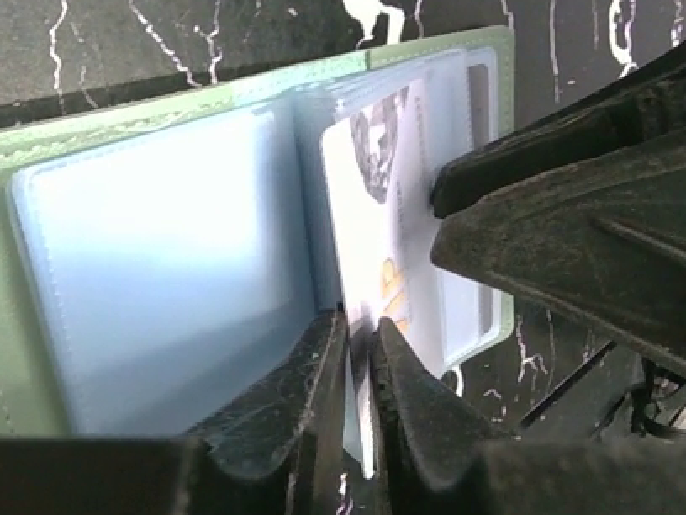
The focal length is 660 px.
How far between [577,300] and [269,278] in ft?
0.228

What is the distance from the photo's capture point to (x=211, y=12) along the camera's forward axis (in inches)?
5.13

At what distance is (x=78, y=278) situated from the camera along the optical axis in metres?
0.113

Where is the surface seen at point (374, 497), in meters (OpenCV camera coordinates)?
(0.010, 0.077, 0.213)

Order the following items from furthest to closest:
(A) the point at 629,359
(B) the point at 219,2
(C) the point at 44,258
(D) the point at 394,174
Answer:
(A) the point at 629,359, (D) the point at 394,174, (B) the point at 219,2, (C) the point at 44,258

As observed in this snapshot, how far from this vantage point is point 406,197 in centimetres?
16.2

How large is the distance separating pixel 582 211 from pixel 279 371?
75mm

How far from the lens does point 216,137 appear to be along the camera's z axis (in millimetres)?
128

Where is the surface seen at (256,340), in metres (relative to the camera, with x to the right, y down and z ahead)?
(-0.019, 0.018, 0.144)

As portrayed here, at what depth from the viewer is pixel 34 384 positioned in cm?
11.6

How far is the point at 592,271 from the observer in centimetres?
14.6

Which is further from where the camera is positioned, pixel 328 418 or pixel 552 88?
pixel 552 88

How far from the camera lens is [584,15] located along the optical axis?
8.91 inches

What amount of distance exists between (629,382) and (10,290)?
13.02 inches

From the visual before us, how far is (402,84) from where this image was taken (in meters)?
0.156

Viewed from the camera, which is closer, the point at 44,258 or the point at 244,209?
the point at 44,258

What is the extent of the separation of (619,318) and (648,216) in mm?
25

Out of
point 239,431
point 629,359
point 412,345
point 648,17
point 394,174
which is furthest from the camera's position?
point 629,359

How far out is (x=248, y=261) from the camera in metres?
0.138

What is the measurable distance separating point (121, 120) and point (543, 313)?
0.635 ft

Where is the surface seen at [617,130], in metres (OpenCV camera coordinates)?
(0.067, -0.031, 0.157)

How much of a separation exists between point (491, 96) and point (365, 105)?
0.064m

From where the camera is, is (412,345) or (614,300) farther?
(412,345)
